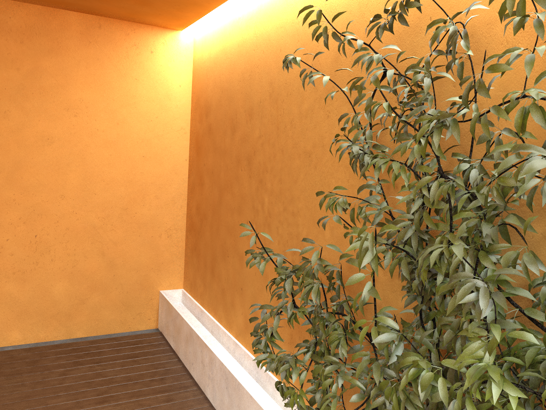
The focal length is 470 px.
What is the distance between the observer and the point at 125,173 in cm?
455

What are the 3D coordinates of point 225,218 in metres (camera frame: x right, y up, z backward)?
(-0.39, -0.11, -3.93)

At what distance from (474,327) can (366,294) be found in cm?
39

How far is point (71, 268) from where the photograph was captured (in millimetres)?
4433

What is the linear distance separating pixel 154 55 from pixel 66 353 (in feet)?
9.34

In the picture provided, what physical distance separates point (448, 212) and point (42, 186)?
3.76 m

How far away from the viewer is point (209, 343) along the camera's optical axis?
3.97m

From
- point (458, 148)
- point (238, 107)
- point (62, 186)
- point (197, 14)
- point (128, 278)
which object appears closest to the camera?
point (458, 148)

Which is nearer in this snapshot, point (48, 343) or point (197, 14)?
point (197, 14)

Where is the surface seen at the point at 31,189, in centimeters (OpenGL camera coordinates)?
(-214, 14, -419)

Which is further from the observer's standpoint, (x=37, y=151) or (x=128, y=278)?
(x=128, y=278)

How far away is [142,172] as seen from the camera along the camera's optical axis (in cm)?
462

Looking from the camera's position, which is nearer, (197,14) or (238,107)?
(238,107)

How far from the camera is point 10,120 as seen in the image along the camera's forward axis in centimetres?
405

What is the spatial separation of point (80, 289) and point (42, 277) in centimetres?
36

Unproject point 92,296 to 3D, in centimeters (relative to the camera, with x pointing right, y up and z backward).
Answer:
(-174, -88, -455)

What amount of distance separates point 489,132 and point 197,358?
312cm

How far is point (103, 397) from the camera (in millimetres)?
3484

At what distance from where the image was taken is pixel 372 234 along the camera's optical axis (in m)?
1.42

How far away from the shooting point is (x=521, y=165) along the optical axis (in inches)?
47.1

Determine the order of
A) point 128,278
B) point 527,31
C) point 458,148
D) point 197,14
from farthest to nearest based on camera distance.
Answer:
point 128,278 > point 197,14 > point 458,148 > point 527,31

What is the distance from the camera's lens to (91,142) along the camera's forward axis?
172 inches

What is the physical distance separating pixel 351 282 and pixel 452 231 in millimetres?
364
